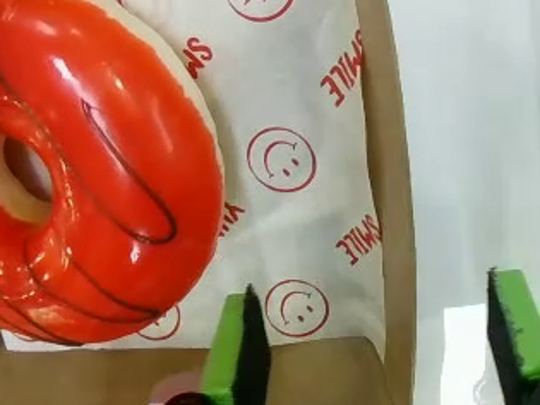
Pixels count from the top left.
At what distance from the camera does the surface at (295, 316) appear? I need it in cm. about 17.6 cm
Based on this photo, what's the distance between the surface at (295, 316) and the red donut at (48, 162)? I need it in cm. about 8.2 cm
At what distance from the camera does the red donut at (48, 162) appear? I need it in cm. about 13.2 cm
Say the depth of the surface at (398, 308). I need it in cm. about 15.6 cm
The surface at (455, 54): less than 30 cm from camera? yes
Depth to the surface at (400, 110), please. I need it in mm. about 131 mm
